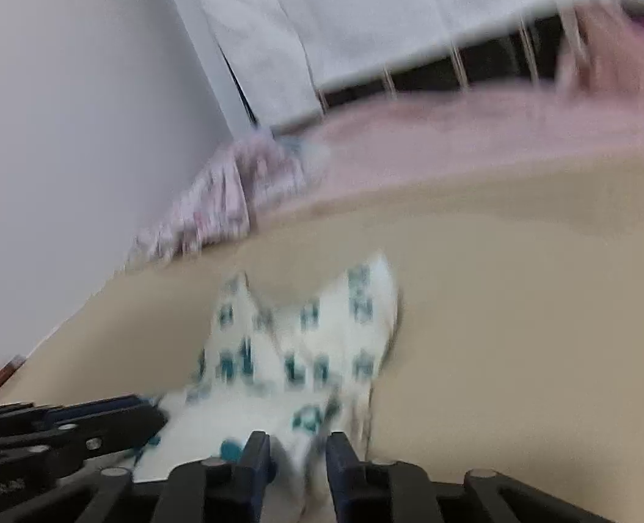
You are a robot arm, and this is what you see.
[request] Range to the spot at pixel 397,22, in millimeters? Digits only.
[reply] 693
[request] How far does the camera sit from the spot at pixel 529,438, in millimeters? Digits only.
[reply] 186
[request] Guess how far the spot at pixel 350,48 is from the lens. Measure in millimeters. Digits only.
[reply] 736
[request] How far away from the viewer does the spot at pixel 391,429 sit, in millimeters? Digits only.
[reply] 222
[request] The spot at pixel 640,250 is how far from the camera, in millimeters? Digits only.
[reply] 280
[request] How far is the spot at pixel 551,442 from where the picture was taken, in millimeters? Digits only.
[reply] 178
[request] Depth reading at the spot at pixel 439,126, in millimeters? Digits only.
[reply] 679
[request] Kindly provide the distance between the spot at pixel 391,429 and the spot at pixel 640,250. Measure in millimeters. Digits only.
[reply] 231
